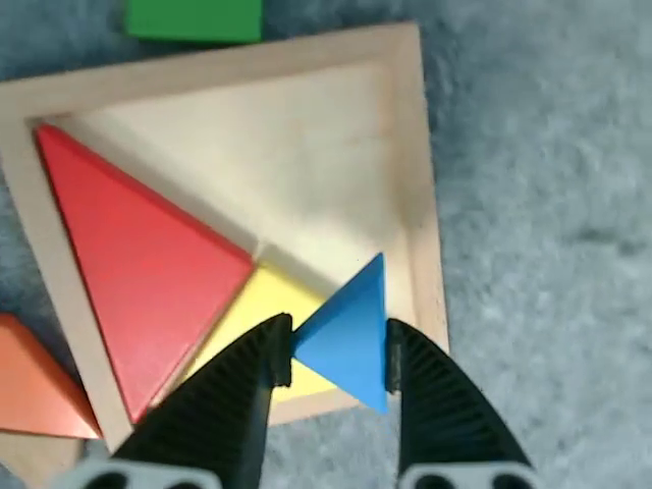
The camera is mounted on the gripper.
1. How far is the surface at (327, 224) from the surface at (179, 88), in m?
0.06 m
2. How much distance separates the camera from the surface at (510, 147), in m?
0.16 m
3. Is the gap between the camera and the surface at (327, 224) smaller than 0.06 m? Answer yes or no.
no
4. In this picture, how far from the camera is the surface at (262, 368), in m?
0.10 m
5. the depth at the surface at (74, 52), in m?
0.13 m
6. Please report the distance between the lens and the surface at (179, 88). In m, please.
0.13 m
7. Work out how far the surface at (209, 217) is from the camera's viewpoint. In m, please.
0.14 m
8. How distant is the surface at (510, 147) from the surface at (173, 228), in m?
0.11 m
